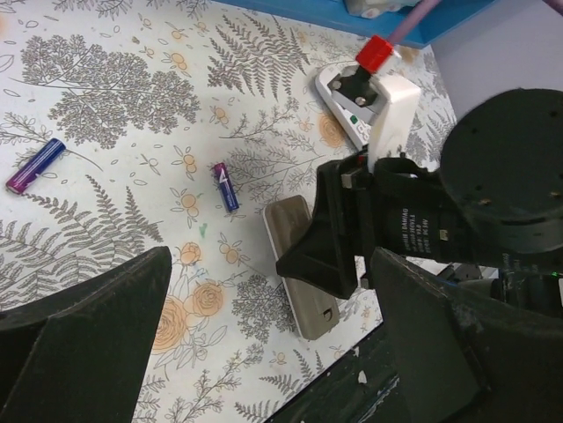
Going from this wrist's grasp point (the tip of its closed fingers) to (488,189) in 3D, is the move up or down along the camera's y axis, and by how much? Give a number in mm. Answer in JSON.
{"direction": "up", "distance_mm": 28}

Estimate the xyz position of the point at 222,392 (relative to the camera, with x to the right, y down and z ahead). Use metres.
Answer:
(-0.042, 0.141, 0.272)

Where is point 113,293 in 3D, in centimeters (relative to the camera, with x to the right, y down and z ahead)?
(-4.6, 2.2, 9.8)

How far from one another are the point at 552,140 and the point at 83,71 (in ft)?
0.955

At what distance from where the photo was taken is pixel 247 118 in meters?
0.344

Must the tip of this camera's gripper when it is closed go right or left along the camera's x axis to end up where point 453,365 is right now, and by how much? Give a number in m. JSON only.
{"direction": "right", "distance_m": 0.045}

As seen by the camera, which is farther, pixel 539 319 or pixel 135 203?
pixel 135 203

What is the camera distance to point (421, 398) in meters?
0.101

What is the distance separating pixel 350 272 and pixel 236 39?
265 mm

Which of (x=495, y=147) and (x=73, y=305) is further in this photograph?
(x=495, y=147)

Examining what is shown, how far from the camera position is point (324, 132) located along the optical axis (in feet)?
1.345

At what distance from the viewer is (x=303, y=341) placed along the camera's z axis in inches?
12.97

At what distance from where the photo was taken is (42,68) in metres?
0.241

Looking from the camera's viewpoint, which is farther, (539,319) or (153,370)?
(153,370)

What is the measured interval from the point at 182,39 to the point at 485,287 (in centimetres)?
46.8

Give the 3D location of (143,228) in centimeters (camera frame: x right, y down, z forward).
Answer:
(-9.9, 1.1, 26.1)

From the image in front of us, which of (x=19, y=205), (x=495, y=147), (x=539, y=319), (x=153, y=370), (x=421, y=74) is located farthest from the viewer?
(x=421, y=74)

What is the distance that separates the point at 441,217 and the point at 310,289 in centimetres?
14.1

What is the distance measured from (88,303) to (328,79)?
0.382 m

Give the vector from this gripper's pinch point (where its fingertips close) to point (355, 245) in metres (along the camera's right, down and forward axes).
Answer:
(0.060, 0.004, 0.098)

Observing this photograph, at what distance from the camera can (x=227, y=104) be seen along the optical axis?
0.332m

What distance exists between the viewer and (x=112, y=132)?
262mm

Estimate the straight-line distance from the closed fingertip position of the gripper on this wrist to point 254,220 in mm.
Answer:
176

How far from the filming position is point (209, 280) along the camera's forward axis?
0.285 meters

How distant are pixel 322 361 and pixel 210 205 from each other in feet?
0.616

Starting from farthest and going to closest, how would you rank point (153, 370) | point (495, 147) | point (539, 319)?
point (153, 370) → point (495, 147) → point (539, 319)

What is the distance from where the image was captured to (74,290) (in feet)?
0.314
